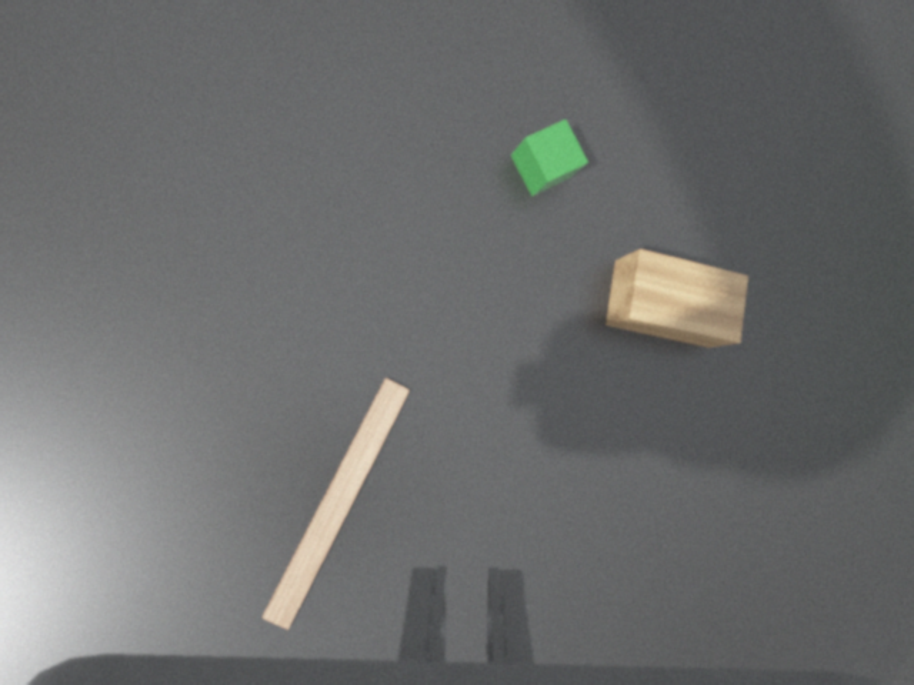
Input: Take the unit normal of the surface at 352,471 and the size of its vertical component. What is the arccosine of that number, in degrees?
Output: 0
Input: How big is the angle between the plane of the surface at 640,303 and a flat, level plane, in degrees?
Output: 1
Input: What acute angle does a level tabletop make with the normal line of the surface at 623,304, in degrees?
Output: 0
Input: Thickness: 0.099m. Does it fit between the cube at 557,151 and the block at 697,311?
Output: No.
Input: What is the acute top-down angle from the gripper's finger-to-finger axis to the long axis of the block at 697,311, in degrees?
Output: 9
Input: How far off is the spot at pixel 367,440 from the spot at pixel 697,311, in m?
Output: 0.160
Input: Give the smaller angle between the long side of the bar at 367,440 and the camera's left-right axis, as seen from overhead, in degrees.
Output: 63
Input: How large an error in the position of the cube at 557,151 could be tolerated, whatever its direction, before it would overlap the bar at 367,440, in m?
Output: 0.111
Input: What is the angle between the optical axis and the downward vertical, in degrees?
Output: 14
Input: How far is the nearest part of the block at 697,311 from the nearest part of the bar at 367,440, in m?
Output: 0.101
